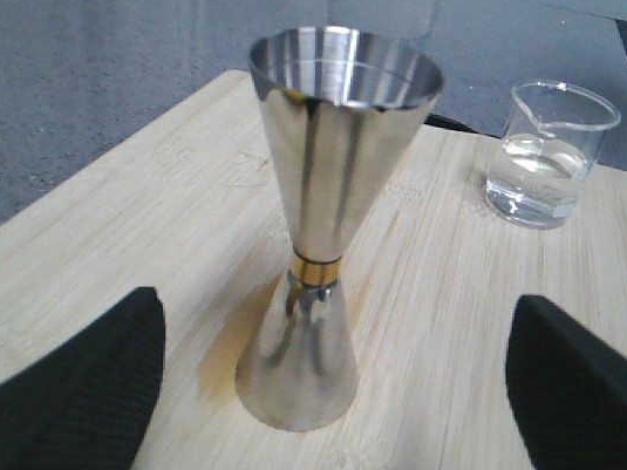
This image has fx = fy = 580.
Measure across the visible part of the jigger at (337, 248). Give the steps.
True size ≈ 12.0 cm
Opposite edges: (330, 421), (348, 28)
Size in the image = √((348 - 330)² + (421 - 28)²) = 393 px
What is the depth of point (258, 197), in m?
0.280
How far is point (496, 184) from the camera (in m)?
0.299
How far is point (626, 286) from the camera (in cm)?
26.1
